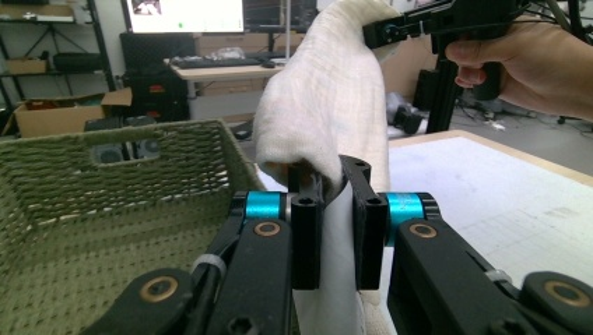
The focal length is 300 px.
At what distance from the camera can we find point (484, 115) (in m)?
3.205

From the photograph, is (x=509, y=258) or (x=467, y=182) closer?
(x=509, y=258)

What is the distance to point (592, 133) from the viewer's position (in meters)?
2.704

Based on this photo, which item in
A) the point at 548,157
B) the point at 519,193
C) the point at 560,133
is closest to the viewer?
the point at 519,193

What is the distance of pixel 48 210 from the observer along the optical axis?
1.262ft

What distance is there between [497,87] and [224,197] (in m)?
0.367

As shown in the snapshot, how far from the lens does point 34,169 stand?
1.188ft

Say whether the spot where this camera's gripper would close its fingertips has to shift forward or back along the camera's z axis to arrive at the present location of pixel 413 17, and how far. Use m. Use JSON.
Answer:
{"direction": "forward", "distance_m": 0.169}

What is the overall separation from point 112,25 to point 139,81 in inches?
20.58

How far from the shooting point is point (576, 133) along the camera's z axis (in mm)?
2803

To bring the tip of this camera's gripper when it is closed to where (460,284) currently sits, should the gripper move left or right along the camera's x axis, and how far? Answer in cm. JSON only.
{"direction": "right", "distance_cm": 2.0}

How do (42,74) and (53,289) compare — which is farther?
(42,74)

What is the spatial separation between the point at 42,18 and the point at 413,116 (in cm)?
298.2

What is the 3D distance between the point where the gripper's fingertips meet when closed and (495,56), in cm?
25.7

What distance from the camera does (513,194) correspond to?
1.621 ft

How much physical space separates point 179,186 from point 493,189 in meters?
0.507

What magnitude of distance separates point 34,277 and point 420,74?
11.376ft

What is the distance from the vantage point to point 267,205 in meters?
0.084

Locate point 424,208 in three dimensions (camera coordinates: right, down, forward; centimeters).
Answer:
(3.5, 1.2, 8.2)

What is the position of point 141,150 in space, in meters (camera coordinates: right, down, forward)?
(-0.817, -0.087, 1.606)

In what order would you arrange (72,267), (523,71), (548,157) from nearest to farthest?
(523,71) → (72,267) → (548,157)

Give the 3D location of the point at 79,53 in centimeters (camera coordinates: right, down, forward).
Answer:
(-172.8, -90.1, 239.7)

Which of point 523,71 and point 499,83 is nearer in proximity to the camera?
point 523,71

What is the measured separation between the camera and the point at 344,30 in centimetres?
28.3

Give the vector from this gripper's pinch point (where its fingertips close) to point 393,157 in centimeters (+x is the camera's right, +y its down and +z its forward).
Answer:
(19.0, -2.6, 50.5)

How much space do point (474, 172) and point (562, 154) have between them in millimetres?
2501

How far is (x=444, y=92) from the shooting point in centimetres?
151.5
